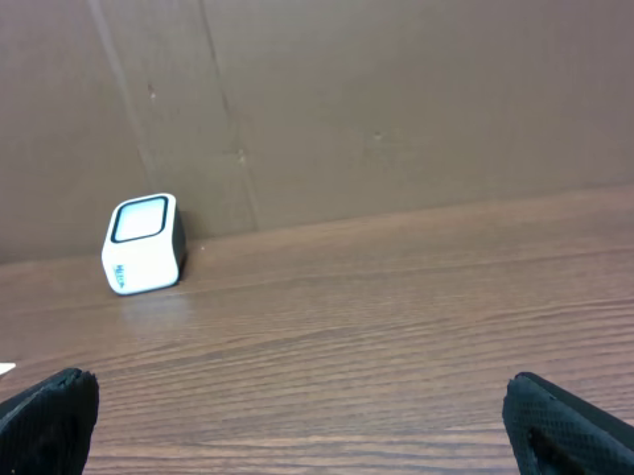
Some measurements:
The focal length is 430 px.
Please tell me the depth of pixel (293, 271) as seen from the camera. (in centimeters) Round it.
52 cm
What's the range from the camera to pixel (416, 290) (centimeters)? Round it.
44 cm
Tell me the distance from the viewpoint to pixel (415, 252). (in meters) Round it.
0.52 m
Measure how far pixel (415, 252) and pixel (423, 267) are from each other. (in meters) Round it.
0.03 m
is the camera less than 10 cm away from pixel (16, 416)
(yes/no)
yes
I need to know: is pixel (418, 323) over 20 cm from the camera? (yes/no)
yes
